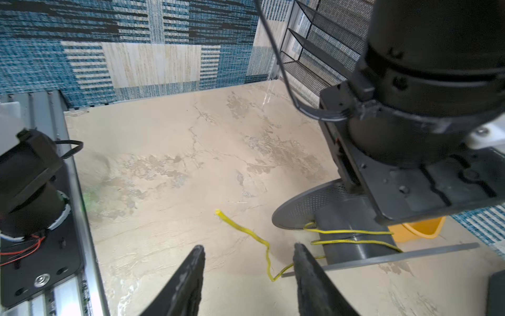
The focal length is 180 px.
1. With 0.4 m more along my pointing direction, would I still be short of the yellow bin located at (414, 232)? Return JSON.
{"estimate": false}
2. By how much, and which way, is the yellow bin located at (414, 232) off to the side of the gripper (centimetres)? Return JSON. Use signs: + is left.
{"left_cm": -30.7}
